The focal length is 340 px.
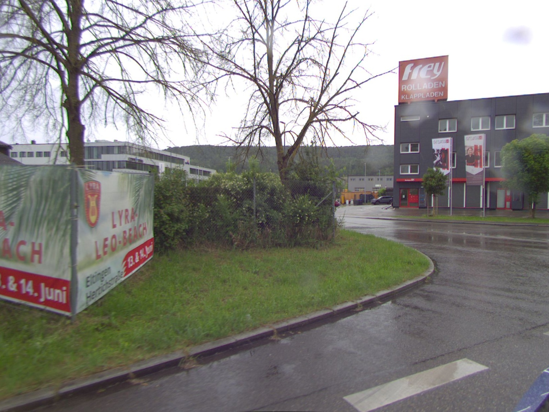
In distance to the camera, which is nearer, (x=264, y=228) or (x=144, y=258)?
(x=144, y=258)

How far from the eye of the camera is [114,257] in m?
5.30

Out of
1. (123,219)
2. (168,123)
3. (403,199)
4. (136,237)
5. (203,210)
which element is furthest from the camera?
(403,199)

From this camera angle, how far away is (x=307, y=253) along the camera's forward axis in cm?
910

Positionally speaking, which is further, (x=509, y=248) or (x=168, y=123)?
(x=509, y=248)

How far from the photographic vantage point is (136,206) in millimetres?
6382

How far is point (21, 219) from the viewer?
4.46 metres

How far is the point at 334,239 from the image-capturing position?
11.1 metres

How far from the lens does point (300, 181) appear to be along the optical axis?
13.1 metres

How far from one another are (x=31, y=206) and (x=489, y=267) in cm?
915

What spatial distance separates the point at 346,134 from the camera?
13.9 metres

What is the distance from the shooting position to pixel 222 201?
30.6ft

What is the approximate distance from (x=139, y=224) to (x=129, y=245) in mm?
661

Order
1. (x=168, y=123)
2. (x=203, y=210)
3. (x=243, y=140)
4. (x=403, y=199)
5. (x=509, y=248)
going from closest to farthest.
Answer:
(x=203, y=210) < (x=168, y=123) < (x=509, y=248) < (x=243, y=140) < (x=403, y=199)

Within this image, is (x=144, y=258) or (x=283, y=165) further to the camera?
(x=283, y=165)

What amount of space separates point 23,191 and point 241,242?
556 cm

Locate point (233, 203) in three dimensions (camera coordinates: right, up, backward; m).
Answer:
(-1.24, 0.07, -10.36)

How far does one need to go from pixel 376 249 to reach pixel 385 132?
360 centimetres

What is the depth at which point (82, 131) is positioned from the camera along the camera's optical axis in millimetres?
9507

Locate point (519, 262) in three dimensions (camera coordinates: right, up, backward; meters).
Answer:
(6.30, -1.40, -8.64)

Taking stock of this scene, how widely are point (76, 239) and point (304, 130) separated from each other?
929cm

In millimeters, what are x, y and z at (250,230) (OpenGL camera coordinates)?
(-677, -675, -9584)

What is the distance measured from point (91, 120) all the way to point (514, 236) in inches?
670
